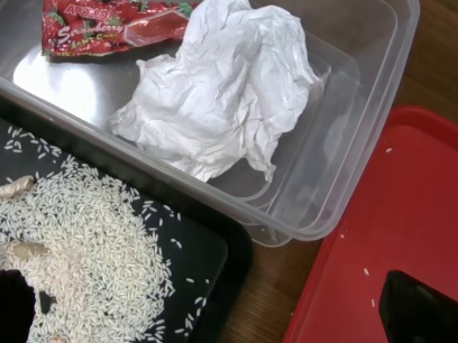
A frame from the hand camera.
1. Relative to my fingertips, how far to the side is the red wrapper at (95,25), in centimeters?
Looks like 9.2 centimeters to the left.
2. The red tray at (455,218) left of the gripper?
No
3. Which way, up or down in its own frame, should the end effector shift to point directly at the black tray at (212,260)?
The gripper should go down.
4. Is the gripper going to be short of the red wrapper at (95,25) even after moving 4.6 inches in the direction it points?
Yes
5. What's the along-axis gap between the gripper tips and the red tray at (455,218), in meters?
0.195 meters ahead.
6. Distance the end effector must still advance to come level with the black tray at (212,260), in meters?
0.152 meters in the pointing direction.
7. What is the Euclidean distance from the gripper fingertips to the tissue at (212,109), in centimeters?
Around 18.5 centimeters, I'd say.
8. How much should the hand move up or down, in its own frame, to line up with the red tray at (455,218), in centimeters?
Shift 11.4 centimeters down.
